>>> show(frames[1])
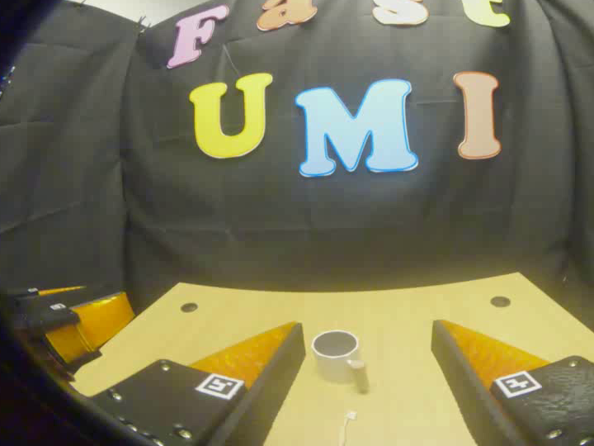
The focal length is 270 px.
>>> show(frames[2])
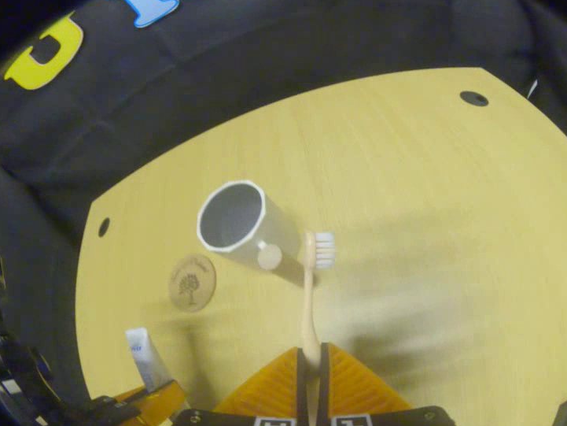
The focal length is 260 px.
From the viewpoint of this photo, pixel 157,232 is 440 millimeters away.
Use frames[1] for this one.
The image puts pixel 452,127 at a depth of 686 millimeters.
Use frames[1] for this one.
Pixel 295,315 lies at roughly 641 millimeters from the camera.
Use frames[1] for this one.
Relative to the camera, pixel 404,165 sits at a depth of 747 millimeters.
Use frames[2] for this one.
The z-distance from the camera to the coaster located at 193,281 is 348 millimeters.
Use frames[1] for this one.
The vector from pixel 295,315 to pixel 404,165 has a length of 571 millimeters.
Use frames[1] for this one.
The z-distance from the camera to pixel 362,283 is 847 millimeters.
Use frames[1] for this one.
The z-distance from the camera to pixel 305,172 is 841 millimeters.
